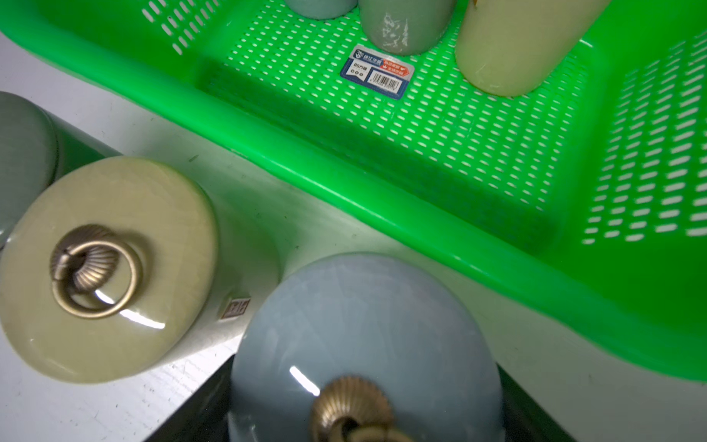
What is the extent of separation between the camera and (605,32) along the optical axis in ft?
0.654

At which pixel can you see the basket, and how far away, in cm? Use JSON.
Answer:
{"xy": [386, 190], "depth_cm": 9.1}

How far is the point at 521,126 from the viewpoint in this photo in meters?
0.200

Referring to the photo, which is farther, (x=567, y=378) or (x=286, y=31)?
(x=286, y=31)

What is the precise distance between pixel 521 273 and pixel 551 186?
0.472 feet

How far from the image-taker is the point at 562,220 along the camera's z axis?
7.11 inches

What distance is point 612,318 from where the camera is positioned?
0.268ft

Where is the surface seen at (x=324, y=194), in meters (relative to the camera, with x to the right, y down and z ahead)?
(-0.010, -0.009, 0.091)

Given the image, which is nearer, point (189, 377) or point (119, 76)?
point (119, 76)

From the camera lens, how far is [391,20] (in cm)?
19.1

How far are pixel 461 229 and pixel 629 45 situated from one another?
0.776 ft

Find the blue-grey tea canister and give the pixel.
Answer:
(366,329)

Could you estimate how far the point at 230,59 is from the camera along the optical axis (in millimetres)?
220

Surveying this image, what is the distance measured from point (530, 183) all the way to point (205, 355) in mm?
250

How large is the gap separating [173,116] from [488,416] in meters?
0.138

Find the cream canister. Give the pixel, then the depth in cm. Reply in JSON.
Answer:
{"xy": [107, 270], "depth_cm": 8.7}

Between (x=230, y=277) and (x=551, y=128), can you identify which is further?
(x=551, y=128)

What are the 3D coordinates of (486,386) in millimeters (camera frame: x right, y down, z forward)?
(36, 41, 69)

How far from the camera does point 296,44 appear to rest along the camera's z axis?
22.3cm

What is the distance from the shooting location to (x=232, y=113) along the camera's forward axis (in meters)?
0.099
